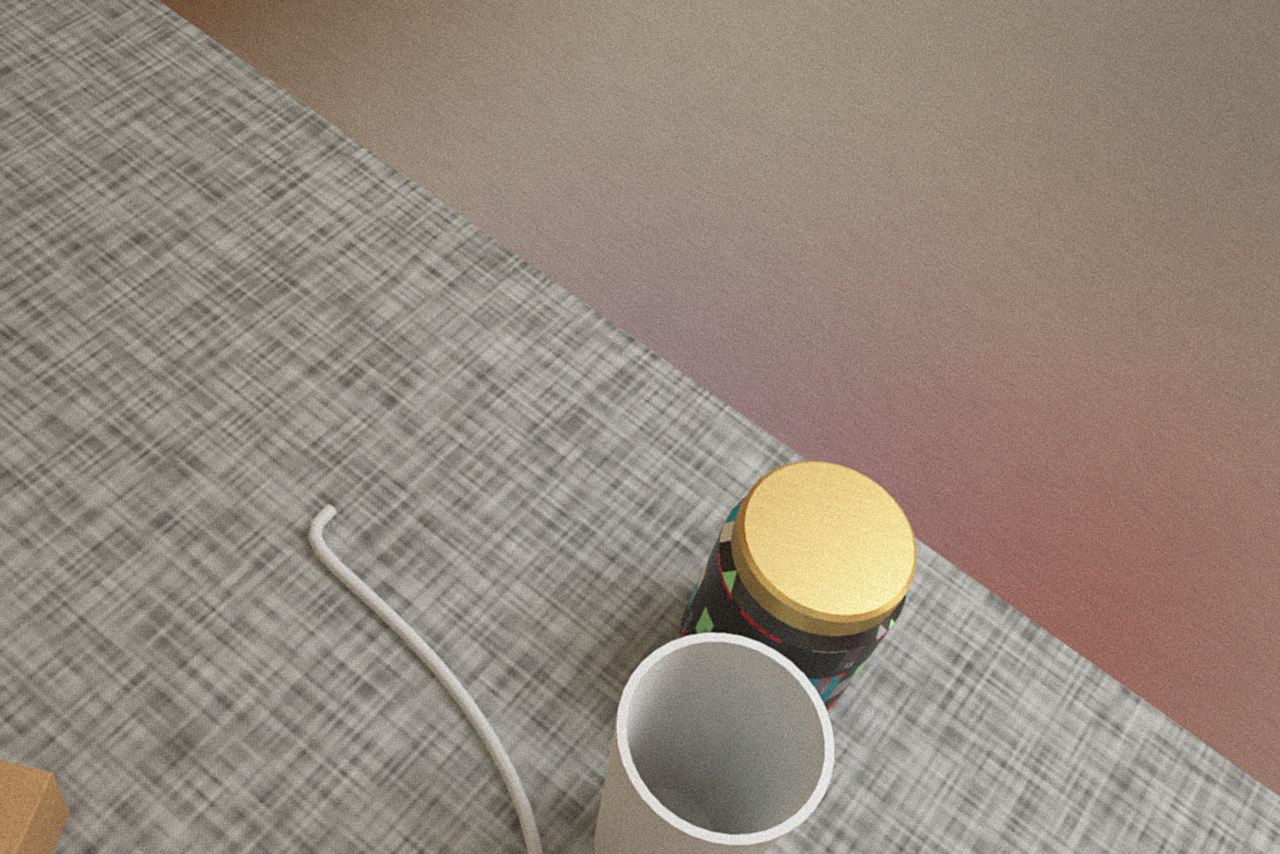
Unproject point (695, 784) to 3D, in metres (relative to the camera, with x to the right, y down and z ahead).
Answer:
(0.021, 0.137, 0.536)

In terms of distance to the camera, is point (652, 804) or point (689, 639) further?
point (689, 639)

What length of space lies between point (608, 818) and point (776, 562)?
10.7cm

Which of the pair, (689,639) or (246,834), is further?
(246,834)

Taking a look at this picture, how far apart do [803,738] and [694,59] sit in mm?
1798

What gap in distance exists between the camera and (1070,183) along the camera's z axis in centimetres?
213.5

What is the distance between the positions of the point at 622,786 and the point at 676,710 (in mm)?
57

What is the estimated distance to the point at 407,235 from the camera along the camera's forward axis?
685mm

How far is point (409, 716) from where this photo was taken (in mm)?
546

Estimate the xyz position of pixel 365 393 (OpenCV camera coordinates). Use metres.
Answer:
(-0.123, -0.015, 0.628)

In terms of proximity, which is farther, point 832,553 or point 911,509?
point 911,509

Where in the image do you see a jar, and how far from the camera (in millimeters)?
(809,571), 502 millimeters

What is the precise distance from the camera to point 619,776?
1.457ft

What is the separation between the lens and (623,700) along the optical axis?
445 millimetres

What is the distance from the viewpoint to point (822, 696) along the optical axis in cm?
54.6

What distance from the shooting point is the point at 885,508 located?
524 millimetres

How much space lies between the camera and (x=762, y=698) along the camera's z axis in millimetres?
480

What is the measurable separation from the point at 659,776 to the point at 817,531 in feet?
0.374
